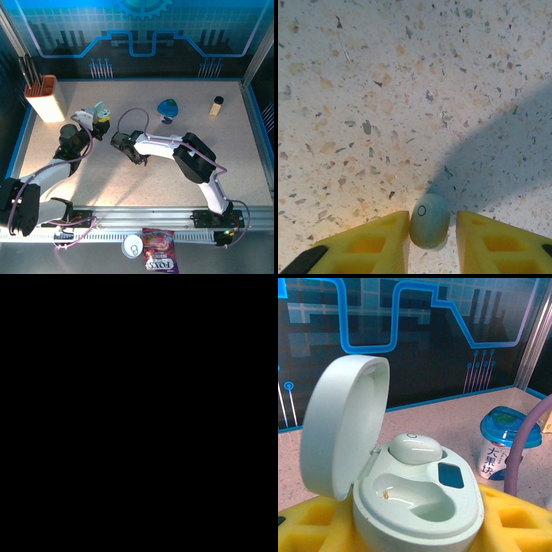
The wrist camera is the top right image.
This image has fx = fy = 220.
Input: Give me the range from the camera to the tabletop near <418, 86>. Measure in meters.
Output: 0.084 meters
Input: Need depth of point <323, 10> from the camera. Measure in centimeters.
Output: 6.9 centimeters
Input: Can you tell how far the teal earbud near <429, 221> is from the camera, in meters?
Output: 0.086 meters
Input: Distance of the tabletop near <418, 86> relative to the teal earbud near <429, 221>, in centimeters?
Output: 5.2 centimeters
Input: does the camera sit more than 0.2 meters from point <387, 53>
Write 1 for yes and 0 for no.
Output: 0
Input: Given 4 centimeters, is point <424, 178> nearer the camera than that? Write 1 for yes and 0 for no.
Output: 0
